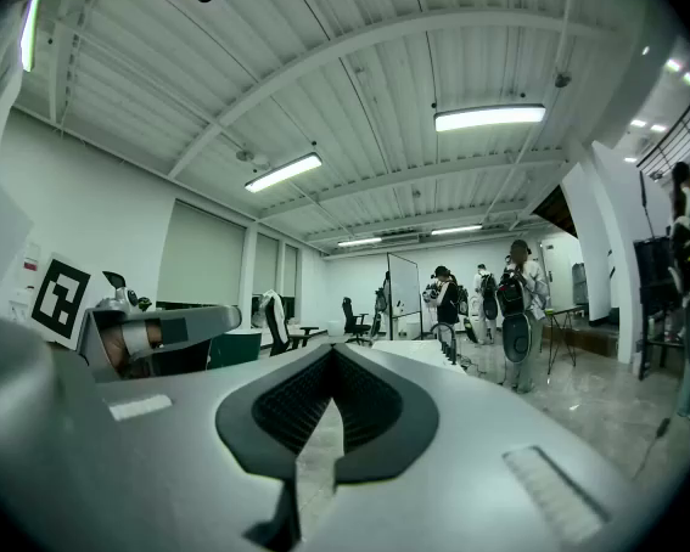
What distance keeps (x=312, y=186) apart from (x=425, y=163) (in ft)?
5.80

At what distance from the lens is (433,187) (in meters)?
2.79

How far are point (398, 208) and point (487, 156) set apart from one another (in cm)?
191.2

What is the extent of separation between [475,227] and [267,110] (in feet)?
14.28

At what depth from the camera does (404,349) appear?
6.171 ft

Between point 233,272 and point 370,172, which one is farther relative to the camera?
point 233,272

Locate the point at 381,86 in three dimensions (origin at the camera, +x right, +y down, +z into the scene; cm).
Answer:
(35.4, -168.2, 114.8)

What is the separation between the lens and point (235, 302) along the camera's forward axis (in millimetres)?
3313

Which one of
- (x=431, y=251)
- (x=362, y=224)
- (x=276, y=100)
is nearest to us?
(x=276, y=100)

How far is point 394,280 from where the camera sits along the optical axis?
249.0 cm

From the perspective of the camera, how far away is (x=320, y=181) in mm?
2630

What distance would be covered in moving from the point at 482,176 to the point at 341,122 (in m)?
2.44

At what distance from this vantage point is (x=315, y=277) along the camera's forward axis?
211.70 inches

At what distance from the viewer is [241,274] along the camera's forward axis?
341.2 cm

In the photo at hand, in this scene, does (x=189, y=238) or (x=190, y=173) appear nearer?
(x=190, y=173)

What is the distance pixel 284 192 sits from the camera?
287.3 cm

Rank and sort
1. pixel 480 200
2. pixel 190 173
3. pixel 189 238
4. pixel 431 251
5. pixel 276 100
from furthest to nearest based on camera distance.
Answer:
pixel 431 251
pixel 480 200
pixel 189 238
pixel 190 173
pixel 276 100

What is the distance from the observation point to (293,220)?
4022 millimetres

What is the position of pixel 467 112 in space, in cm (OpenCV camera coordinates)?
(109.0, -137.1, 105.9)

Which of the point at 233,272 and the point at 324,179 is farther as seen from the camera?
the point at 233,272

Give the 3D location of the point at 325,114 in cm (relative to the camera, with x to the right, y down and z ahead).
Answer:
(-18.5, -163.2, 145.7)

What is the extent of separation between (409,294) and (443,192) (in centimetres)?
195.4

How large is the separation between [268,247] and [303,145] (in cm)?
278.3
